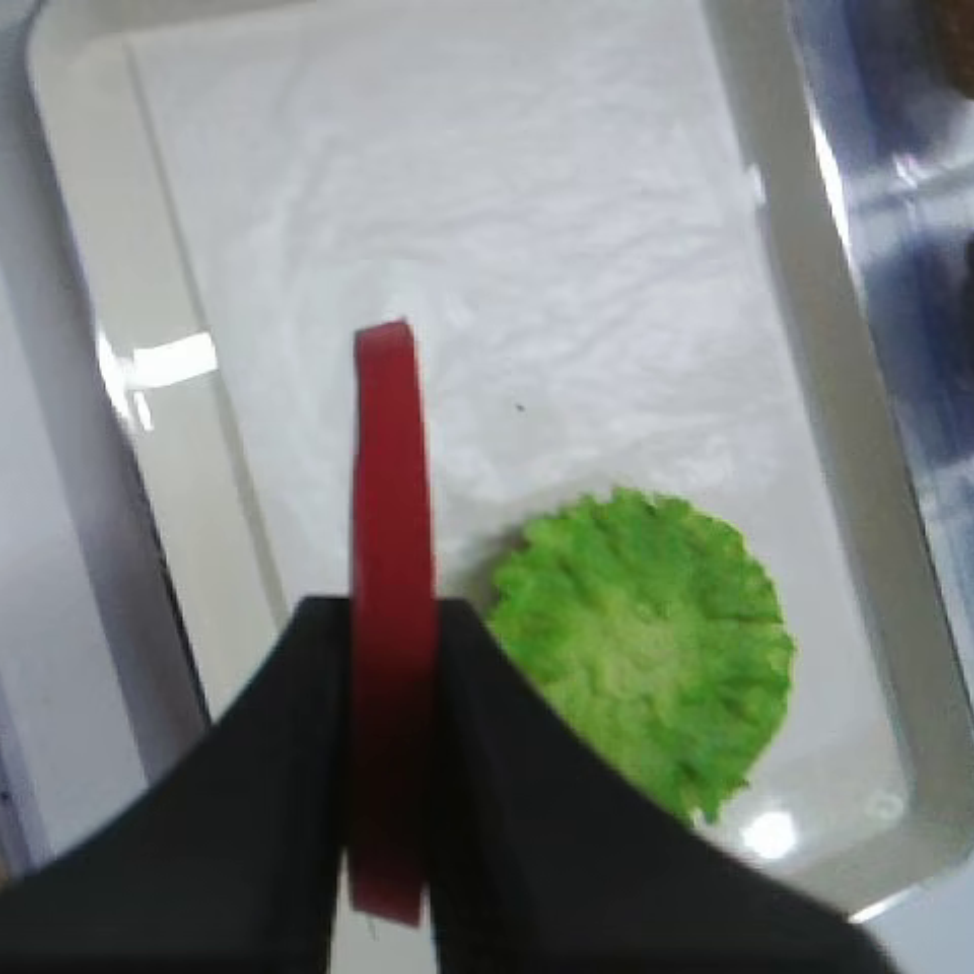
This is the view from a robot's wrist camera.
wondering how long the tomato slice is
Approx. 2.7 inches

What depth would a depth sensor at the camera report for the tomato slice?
Approx. 4.3 inches

